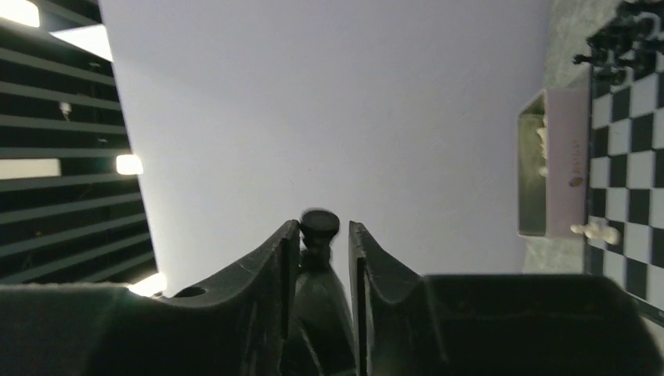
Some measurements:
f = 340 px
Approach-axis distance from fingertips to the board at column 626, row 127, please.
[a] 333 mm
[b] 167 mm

[b] 167 mm

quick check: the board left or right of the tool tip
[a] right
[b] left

[a] right

